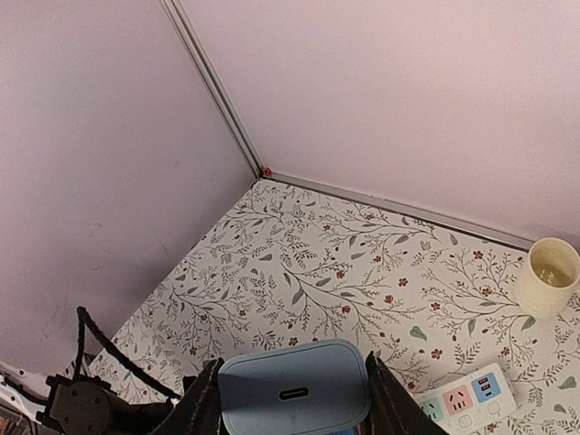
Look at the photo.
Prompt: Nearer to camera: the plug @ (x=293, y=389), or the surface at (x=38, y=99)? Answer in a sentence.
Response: From the camera's viewpoint, the closer of the plug @ (x=293, y=389) and the surface at (x=38, y=99) is the plug @ (x=293, y=389).

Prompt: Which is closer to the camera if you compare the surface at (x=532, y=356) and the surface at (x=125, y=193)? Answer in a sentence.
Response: Checking the surface at (x=532, y=356) against the surface at (x=125, y=193), the one with less depth is the surface at (x=532, y=356).

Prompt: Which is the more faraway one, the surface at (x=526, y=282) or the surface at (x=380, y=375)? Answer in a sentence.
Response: Comparing the surface at (x=380, y=375) and the surface at (x=526, y=282), the more distant object is the surface at (x=526, y=282).

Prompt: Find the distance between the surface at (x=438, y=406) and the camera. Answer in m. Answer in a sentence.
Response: The surface at (x=438, y=406) is at a depth of 0.321 m.

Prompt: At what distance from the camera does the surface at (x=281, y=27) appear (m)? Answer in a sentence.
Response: Measured from the camera, the surface at (x=281, y=27) is 0.497 m away.

